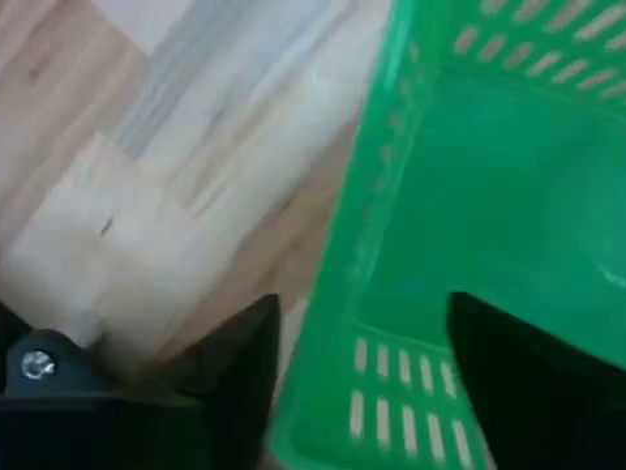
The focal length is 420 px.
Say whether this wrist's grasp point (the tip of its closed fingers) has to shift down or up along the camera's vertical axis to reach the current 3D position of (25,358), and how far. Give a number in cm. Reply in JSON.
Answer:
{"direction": "down", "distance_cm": 1.8}

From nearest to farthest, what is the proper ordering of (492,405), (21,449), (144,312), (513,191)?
(21,449)
(492,405)
(513,191)
(144,312)

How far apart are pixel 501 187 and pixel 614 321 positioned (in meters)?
0.061

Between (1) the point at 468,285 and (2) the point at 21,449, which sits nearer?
(2) the point at 21,449

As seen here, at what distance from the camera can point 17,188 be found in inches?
5.86

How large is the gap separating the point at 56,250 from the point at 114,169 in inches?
1.50

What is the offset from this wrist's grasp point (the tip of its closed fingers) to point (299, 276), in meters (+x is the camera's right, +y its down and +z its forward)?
(-0.018, -0.006, 0.036)

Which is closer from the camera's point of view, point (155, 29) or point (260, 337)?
point (260, 337)

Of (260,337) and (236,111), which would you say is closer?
(260,337)

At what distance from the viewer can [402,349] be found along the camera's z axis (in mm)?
140

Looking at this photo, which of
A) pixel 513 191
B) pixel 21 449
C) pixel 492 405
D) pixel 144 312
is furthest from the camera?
pixel 144 312

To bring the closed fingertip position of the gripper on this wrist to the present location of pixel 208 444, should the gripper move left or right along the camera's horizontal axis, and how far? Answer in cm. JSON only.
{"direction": "left", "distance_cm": 2.8}

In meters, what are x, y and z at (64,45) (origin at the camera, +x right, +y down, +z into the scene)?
(-0.079, -0.061, 0.136)

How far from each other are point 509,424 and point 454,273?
0.067 meters

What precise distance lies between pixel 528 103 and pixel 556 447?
97 millimetres

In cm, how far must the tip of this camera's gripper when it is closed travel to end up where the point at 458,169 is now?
5.6

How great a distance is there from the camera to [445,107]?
0.126m

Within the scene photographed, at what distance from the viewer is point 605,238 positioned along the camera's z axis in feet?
0.430

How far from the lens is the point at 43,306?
0.518 feet

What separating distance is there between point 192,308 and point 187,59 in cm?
8.4

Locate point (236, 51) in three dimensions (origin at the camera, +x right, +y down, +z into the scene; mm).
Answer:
(-24, -57, 131)

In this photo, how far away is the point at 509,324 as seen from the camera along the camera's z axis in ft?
0.274

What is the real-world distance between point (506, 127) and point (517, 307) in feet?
0.195

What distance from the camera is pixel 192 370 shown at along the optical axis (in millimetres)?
66

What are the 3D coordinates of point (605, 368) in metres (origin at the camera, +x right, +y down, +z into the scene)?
(0.046, 0.021, 0.064)

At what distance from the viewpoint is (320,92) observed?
0.132m

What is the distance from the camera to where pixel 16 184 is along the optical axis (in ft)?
0.487
